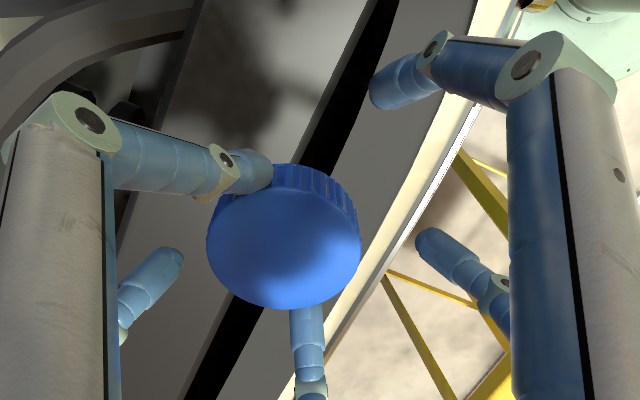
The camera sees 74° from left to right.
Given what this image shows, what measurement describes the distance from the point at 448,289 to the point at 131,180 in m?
1.302

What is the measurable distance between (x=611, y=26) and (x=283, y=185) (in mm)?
825

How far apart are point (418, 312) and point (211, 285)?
3.408 ft

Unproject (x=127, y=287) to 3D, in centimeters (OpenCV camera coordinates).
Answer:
(-7.1, 3.2, 15.7)

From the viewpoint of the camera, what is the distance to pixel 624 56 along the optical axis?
2.464ft

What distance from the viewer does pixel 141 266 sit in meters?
0.165

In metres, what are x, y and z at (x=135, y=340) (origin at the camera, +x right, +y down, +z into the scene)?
(-0.185, 0.141, 0.425)

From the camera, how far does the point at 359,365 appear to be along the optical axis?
55.13 inches

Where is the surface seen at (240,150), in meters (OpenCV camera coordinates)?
(-0.026, -0.016, 0.141)

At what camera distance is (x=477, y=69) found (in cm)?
8.7

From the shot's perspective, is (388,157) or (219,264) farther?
(388,157)

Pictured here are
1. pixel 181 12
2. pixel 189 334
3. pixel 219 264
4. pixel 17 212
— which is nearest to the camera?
pixel 17 212

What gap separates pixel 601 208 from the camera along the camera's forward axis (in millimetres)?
49

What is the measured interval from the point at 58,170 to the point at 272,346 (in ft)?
1.284

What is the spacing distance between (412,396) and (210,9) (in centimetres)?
148.3

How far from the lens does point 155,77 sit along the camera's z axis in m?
0.750

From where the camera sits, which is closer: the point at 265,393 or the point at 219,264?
the point at 219,264

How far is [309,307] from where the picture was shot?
18.4cm

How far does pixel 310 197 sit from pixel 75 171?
98 mm

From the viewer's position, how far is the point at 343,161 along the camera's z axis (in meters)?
0.343

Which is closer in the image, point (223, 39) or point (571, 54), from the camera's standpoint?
point (571, 54)

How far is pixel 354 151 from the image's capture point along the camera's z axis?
0.339 meters

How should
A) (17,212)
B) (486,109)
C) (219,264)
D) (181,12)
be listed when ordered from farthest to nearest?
(486,109), (181,12), (219,264), (17,212)
